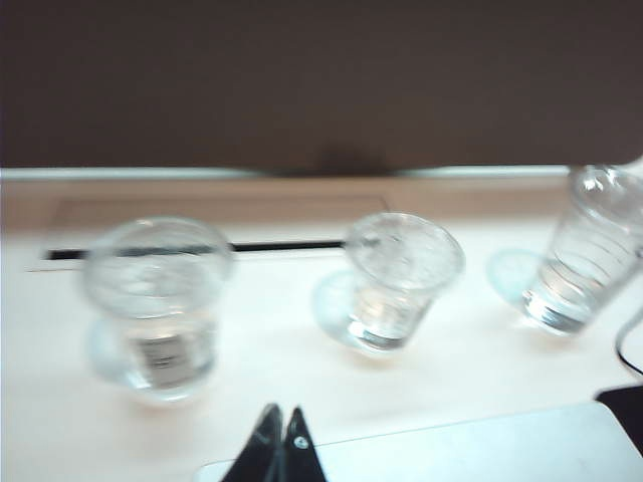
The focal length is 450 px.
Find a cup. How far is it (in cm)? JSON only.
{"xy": [595, 253], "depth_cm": 38.3}
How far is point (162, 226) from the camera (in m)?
0.329
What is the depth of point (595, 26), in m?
0.520
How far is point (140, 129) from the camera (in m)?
0.519
